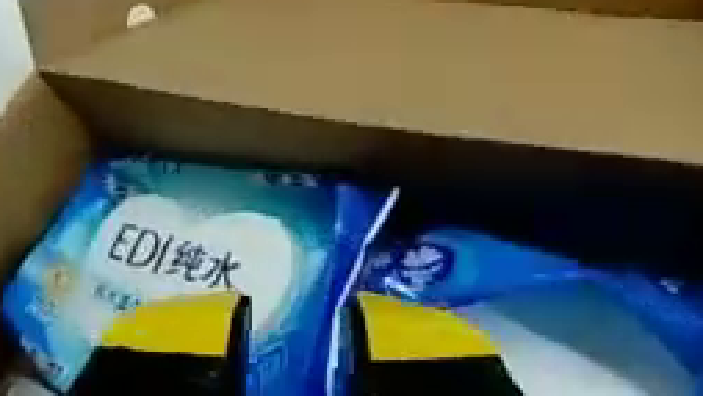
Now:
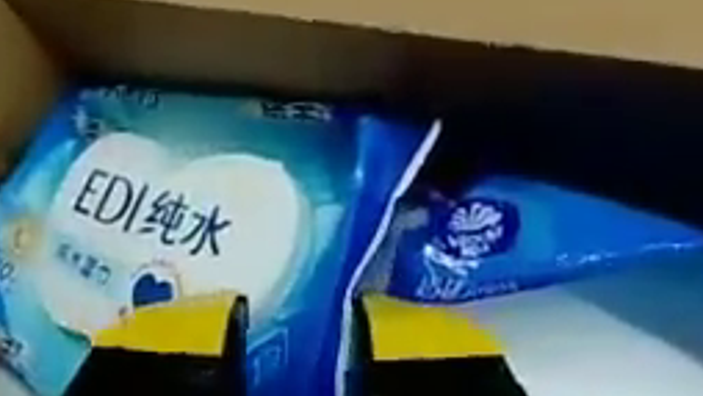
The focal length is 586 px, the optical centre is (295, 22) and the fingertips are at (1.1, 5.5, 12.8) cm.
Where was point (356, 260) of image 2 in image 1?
[338, 292]
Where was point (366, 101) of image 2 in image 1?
[343, 172]
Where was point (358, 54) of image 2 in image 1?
[339, 139]
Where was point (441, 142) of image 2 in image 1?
[399, 203]
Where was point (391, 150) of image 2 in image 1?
[362, 209]
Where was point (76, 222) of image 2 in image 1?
[110, 267]
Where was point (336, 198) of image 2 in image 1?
[321, 245]
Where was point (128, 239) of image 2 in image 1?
[157, 279]
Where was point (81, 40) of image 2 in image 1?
[111, 118]
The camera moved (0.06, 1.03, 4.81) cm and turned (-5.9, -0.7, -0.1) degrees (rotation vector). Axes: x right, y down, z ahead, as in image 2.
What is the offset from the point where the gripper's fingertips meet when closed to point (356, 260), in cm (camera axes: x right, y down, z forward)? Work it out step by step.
In image 1: (338, 292)
Lens distortion: too large to triangulate
Estimated depth ≈ 12.0 cm
Right of the camera ≈ 1.3 cm
Down from the camera ≈ 5.2 cm
From the fingertips = (right, down, depth) - fingertips = (1.3, 5.2, 12.0) - (1.1, 5.5, 12.8) = (0.2, -0.3, -0.8) cm
Is that point where the fingertips would close? yes
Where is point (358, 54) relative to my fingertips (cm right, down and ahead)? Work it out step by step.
In image 1: (339, 139)
Lens distortion: too large to triangulate
Estimated depth ≈ 13.5 cm
Right of the camera = (x - centre x) · depth / focal length = (358 - 295) · 13.5 / 586 = 1.5 cm
Down from the camera = (y - centre y) · depth / focal length = (54 - 22) · 13.5 / 586 = 0.7 cm
From the fingertips = (right, down, depth) - fingertips = (1.5, 0.7, 13.5) - (1.1, 5.5, 12.8) = (0.4, -4.8, 0.7) cm
Is that point where the fingertips would close? no
